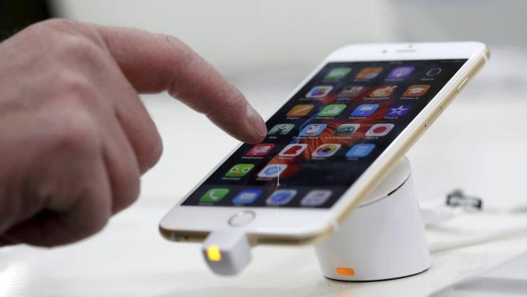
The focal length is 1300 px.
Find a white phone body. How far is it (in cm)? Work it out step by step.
Location: (351, 198)
Opposite edges: (170, 239), (483, 44)
Size in pixels = √((483 − 170)² + (239 − 44)²) = 369 px
Physical size ≈ 14.0 cm
Depth = focal length × physical size / size in pixels = 1300 × 14.0 / 369 = 49.3 cm
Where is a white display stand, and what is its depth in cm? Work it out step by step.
Location: (379, 235)
Opposite edges: (339, 279), (415, 195)
Size in pixels = √((415 − 339)² + (279 − 195)²) = 113 px
Physical size ≈ 4.5 cm
Depth = focal length × physical size / size in pixels = 1300 × 4.5 / 113 = 51.8 cm
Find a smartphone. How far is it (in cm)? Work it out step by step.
Location: (326, 144)
Opposite edges: (170, 239), (472, 41)
Size in pixels = √((472 − 170)² + (239 − 41)²) = 361 px
Physical size ≈ 14.6 cm
Depth = focal length × physical size / size in pixels = 1300 × 14.6 / 361 = 52.6 cm
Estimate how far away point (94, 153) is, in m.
0.44
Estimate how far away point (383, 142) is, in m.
0.51
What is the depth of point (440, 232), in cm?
58.6
